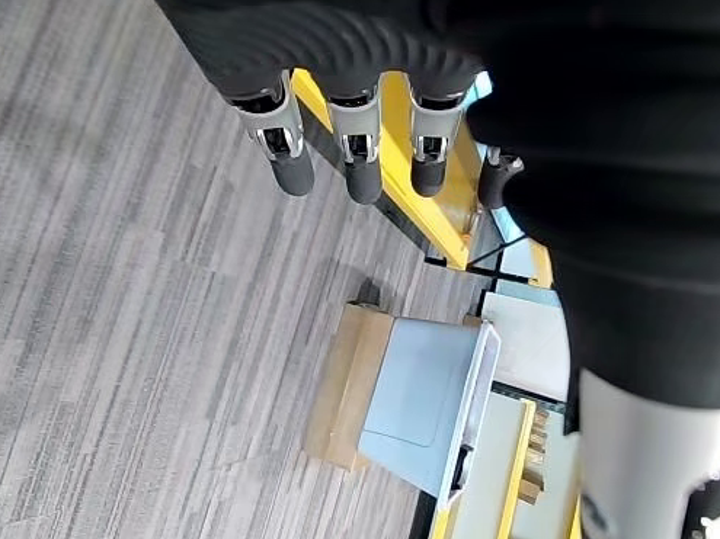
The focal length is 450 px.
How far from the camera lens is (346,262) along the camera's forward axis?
115.9 centimetres

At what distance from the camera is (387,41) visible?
9.1cm

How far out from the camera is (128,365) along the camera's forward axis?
2.252ft

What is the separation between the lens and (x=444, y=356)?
107.4 centimetres

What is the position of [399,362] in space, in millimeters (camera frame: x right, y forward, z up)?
(98, 1112, -231)

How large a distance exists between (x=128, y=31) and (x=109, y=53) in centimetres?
3.8

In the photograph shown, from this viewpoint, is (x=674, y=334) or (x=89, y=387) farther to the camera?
(x=89, y=387)

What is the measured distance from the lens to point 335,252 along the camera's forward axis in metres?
1.104

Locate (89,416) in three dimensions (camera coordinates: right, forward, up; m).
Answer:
(-0.373, 0.649, -0.205)

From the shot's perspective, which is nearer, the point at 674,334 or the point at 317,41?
the point at 674,334

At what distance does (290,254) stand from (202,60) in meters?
0.862

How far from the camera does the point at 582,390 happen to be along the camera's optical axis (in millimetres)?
82

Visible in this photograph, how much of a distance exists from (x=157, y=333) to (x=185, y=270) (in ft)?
0.343

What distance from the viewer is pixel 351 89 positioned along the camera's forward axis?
12.1cm

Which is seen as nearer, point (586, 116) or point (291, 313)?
point (586, 116)

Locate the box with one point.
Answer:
(421,400)

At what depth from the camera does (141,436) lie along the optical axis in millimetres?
727

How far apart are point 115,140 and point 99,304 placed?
21.6 centimetres
